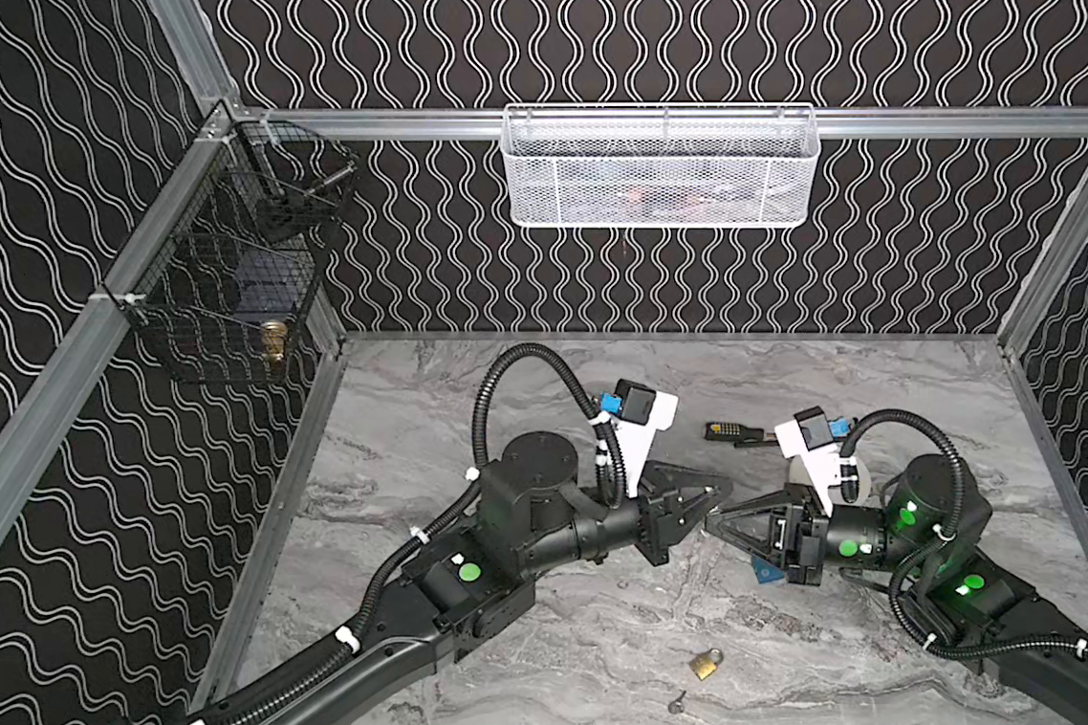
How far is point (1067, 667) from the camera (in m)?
0.514
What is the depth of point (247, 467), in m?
1.023
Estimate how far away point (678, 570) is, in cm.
95.6
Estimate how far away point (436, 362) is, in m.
1.190
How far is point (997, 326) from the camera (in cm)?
125.2
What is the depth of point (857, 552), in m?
0.620
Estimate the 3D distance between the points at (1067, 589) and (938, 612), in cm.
48.6
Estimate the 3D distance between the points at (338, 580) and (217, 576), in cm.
15.8
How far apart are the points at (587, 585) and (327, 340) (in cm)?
65.8
